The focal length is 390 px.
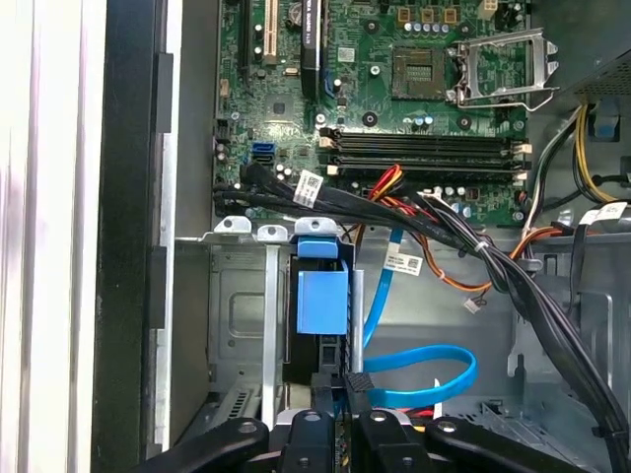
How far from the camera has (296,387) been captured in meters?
0.167

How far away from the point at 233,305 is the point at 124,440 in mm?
173

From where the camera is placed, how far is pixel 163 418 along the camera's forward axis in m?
0.151

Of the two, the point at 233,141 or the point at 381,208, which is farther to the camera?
the point at 233,141

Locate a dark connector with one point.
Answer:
(328,353)

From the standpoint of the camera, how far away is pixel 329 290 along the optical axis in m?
0.164

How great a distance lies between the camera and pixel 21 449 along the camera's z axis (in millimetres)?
317

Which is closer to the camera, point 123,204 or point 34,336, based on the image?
point 123,204

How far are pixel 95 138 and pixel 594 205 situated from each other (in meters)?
0.410

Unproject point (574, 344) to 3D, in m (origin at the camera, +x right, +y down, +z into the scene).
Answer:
(0.139, 0.055, 0.206)

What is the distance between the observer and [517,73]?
30.9cm

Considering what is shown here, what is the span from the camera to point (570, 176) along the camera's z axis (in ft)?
1.040

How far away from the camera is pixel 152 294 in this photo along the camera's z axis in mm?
149

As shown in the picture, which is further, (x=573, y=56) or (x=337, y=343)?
(x=573, y=56)

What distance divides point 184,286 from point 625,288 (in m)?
0.250

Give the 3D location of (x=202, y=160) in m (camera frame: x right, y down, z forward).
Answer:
(-0.073, -0.054, 0.260)

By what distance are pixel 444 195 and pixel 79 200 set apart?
0.295m

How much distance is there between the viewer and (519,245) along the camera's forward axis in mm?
287
